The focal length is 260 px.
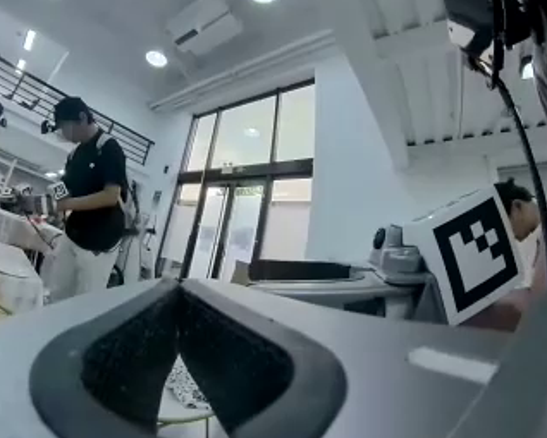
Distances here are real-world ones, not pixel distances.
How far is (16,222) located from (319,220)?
3.56 meters

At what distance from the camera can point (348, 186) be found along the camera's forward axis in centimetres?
373.5

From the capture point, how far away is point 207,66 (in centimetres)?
526.1

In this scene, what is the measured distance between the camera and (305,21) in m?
4.28

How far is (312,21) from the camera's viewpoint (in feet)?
13.98

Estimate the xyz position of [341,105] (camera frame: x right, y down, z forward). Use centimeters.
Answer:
(114.2, -170.0, 399.1)

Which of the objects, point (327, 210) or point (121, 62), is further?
point (121, 62)

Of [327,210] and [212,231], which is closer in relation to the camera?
[327,210]

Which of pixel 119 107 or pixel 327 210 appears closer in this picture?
pixel 327 210

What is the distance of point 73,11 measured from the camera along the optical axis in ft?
10.62

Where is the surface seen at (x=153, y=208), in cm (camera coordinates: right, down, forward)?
(-266.9, -15.9, 552.9)

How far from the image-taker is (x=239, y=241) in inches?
188.97

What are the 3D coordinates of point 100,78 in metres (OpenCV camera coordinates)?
(-4.084, -3.423, 4.728)

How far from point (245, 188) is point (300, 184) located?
110.7 centimetres

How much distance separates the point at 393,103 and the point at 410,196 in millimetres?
1417

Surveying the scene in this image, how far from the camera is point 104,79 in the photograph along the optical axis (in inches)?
188.91

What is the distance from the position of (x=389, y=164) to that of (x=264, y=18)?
3.56 m

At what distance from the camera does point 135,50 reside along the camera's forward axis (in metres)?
4.63

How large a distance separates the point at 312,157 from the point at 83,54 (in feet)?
19.03

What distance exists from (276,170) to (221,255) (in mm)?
1847

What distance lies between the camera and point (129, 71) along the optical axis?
16.768 feet
